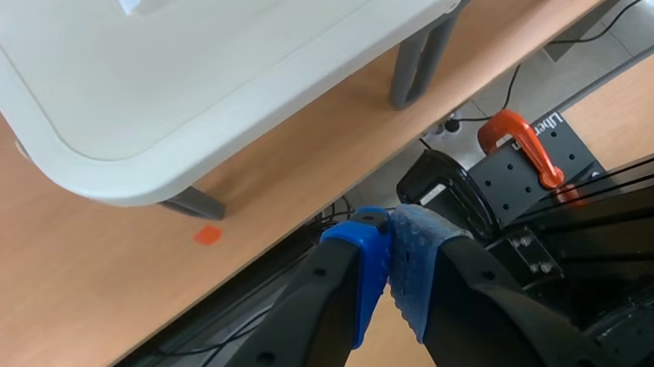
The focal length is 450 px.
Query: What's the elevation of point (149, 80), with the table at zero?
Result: 22.3 centimeters
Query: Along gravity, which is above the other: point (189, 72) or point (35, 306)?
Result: Point (189, 72)
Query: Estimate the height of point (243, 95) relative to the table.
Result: 21.9 centimeters
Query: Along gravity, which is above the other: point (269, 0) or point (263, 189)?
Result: Point (269, 0)
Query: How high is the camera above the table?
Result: 46.7 centimeters
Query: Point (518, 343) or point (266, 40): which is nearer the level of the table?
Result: Point (266, 40)
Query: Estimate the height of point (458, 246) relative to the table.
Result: 36.4 centimeters
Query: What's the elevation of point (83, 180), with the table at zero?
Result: 22.4 centimeters
